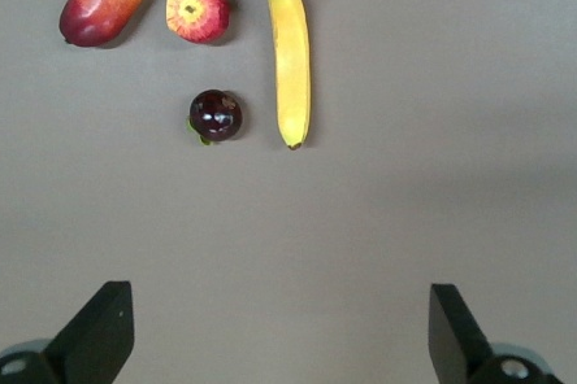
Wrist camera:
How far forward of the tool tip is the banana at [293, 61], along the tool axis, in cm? 40.2 cm
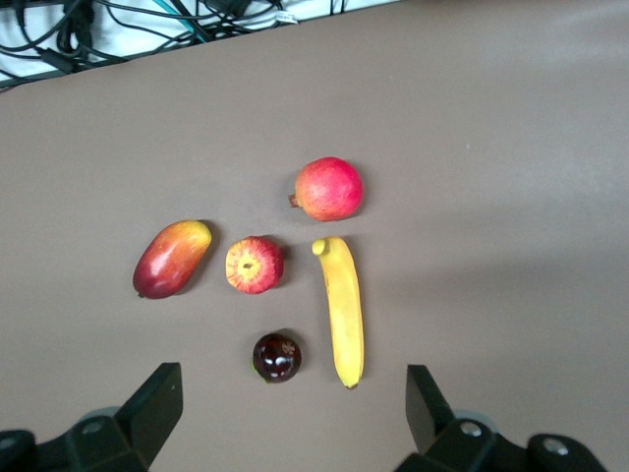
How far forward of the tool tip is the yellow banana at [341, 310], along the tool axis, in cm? 27.8 cm
